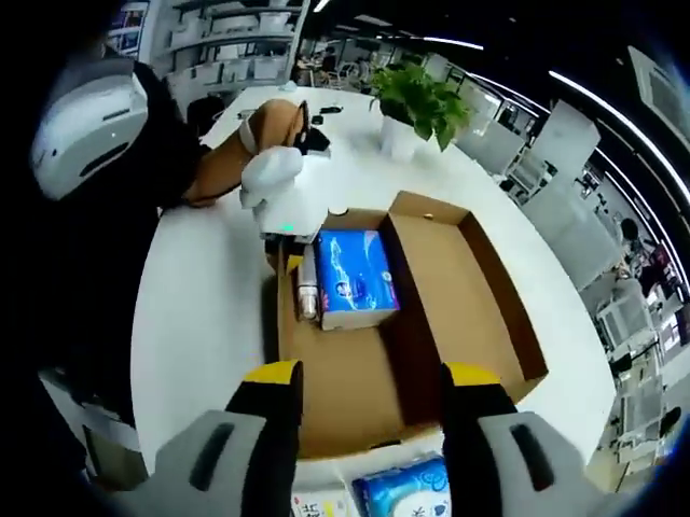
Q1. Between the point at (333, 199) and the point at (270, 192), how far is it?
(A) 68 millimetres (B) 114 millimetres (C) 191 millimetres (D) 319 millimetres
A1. (D) 319 millimetres

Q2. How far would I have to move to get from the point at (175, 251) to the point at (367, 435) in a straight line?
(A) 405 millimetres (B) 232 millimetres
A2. (A) 405 millimetres

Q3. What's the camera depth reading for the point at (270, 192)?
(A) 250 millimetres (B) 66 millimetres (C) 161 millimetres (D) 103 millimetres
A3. (C) 161 millimetres

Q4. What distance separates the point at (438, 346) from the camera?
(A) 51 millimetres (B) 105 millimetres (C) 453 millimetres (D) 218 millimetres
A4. (D) 218 millimetres

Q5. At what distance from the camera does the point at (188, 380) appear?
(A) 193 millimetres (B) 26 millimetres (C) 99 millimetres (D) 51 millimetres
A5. (A) 193 millimetres

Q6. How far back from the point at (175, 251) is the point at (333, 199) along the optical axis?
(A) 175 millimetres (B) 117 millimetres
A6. (A) 175 millimetres

